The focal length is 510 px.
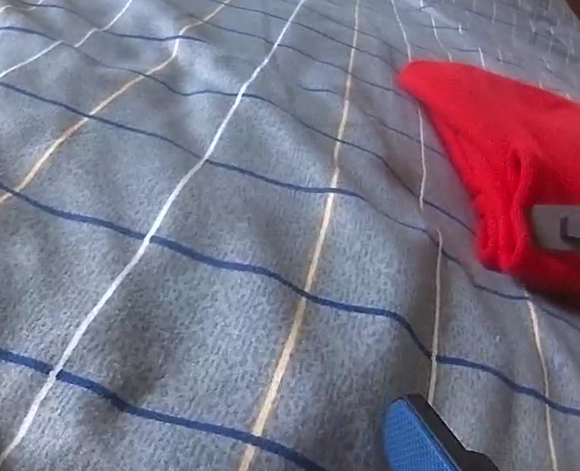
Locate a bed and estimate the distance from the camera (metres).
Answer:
[31, 166], 0.154 metres

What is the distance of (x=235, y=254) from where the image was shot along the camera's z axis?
0.152 metres

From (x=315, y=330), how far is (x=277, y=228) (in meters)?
0.042

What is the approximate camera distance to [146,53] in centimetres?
24.5

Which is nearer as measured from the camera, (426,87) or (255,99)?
(255,99)

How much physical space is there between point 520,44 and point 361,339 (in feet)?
2.757

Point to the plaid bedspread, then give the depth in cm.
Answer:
[96, 166], 16.3 cm

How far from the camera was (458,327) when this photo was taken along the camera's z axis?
0.162 meters

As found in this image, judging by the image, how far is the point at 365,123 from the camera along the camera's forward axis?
0.835 ft

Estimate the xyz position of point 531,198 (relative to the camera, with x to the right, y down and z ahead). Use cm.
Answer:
(11.1, -1.7, 21.3)

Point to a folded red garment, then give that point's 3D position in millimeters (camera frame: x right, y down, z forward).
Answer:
[565,191], at (146, -23, 237)

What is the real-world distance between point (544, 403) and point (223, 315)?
112 millimetres

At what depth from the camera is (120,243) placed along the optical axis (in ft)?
0.463

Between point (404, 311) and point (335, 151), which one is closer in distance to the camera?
point (404, 311)

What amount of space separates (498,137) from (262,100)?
12.7 cm

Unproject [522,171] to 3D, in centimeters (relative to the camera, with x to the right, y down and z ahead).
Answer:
(11.2, -3.0, 22.3)

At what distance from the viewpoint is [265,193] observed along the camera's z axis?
180 millimetres

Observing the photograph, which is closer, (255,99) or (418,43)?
(255,99)

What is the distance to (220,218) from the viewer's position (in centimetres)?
16.2

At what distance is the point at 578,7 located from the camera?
1.512m
